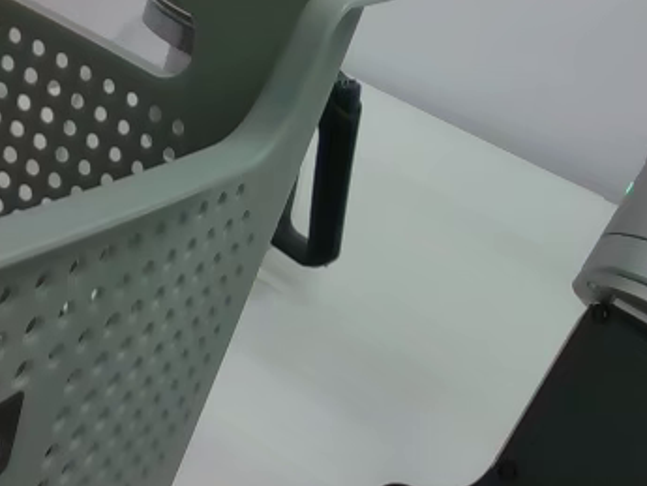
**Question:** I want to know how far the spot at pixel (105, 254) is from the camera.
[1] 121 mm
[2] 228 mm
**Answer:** 2

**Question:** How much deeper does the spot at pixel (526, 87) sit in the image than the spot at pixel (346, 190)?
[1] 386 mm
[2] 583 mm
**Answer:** 1

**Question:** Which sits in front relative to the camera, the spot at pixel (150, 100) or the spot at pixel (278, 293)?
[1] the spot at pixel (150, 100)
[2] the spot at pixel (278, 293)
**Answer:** 1

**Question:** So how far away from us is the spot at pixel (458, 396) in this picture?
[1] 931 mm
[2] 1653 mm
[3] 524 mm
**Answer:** 3

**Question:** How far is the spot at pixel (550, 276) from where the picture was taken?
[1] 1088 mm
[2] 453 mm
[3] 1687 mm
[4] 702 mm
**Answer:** 4

